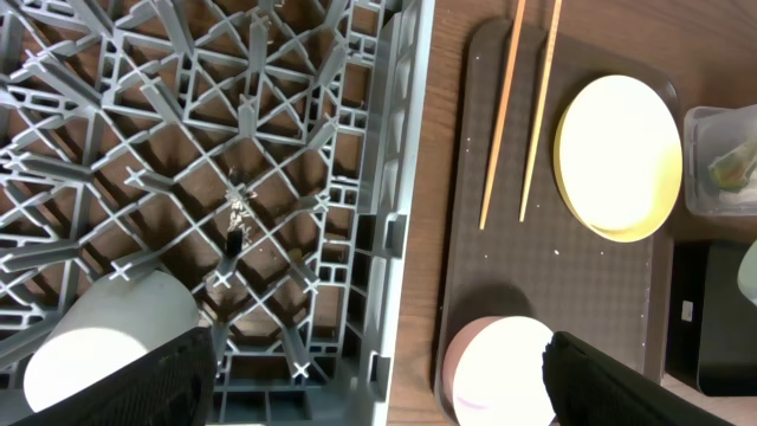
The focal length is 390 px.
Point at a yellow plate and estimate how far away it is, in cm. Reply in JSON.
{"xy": [619, 163], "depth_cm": 44.4}
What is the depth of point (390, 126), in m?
0.290
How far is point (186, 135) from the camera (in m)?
0.298
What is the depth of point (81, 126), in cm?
27.4
